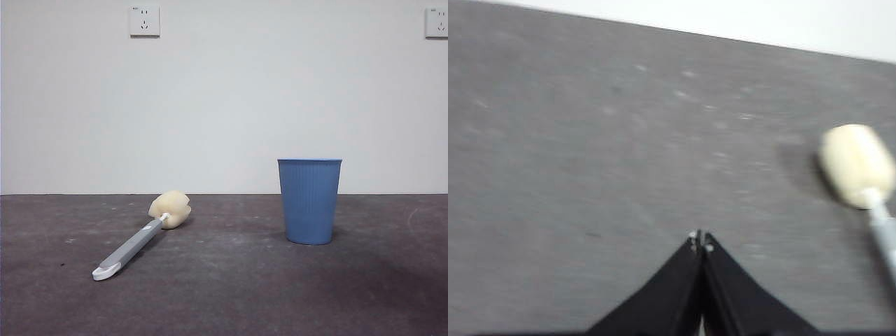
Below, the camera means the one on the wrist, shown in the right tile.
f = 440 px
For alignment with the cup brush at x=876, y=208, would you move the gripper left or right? Right, no doubt.
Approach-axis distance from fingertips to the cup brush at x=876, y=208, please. The cup brush at x=876, y=208 is 22 cm ahead.
